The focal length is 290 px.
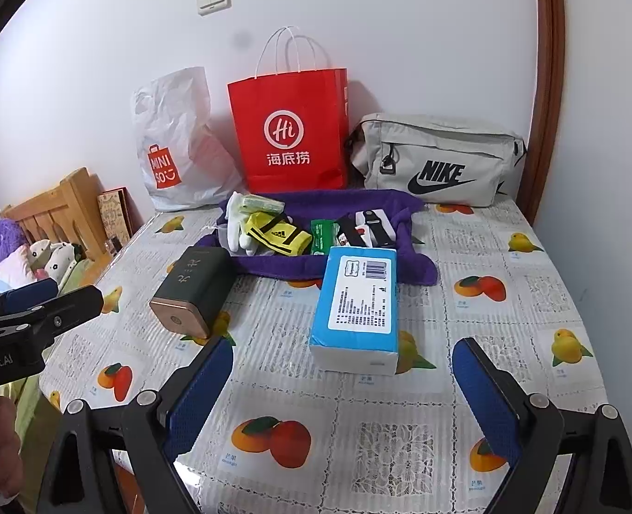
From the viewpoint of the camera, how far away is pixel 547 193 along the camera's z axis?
1.781 feet

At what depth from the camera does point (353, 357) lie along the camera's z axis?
0.271 m

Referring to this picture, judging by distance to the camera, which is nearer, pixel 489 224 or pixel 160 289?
pixel 160 289

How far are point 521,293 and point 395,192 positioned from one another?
30.1 centimetres

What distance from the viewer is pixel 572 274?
447mm

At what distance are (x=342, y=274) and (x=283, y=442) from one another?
0.667 ft

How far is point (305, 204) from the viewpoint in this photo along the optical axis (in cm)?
56.9

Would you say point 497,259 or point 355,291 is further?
point 497,259

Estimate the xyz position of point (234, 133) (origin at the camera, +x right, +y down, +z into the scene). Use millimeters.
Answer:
(-218, -319, 676)

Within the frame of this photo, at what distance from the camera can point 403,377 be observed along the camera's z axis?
286mm

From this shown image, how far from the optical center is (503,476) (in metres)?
0.172

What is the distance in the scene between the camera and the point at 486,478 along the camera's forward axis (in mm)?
177

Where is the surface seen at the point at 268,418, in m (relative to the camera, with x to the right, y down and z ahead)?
(-0.054, 0.171, 0.267)

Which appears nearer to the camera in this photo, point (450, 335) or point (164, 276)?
point (450, 335)

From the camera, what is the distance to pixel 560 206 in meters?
0.493

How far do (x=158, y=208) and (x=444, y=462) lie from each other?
770mm

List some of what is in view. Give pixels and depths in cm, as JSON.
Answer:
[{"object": "dark green tin", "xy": [194, 288], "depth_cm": 34.4}, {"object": "rumpled purple cloth", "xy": [337, 202], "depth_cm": 55.9}, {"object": "blue tissue pack", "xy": [360, 301], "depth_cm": 30.4}]

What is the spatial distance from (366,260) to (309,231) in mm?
185
